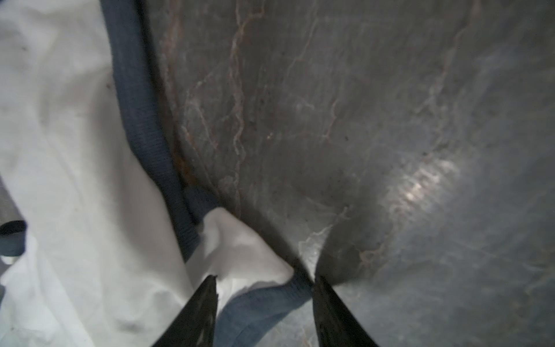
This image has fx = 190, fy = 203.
I need the depth offset of the navy-edged strap located at (258, 297) relative to the spot at pixel (470, 263), please.
roughly 2.7 centimetres
How far is it from the navy-edged strap located at (258, 297) over to the spot at pixel (458, 132)?
roughly 10.3 centimetres
Next: the spot at pixel (190, 181) or the spot at pixel (332, 148), which is closer to the camera?
the spot at pixel (332, 148)
Along the viewing direction, how far away is the spot at pixel (462, 326)?
roughly 8.0 centimetres
Depth of the spot at pixel (453, 266) from the viewer?
roughly 7.4 centimetres
How far is the spot at pixel (458, 132) from where the picture was taken?
roughly 6.1 centimetres
